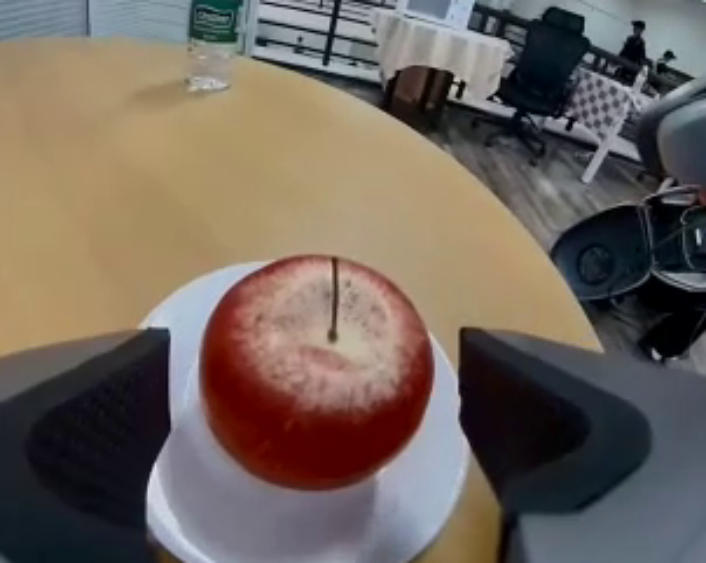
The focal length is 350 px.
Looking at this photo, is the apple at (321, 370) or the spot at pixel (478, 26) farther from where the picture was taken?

spot at pixel (478, 26)

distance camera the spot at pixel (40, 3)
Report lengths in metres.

0.543

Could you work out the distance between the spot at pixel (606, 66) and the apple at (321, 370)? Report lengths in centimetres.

446.7

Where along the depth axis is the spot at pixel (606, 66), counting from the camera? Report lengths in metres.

2.878

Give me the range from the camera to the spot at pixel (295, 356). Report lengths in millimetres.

110

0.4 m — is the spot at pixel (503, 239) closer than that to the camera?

yes

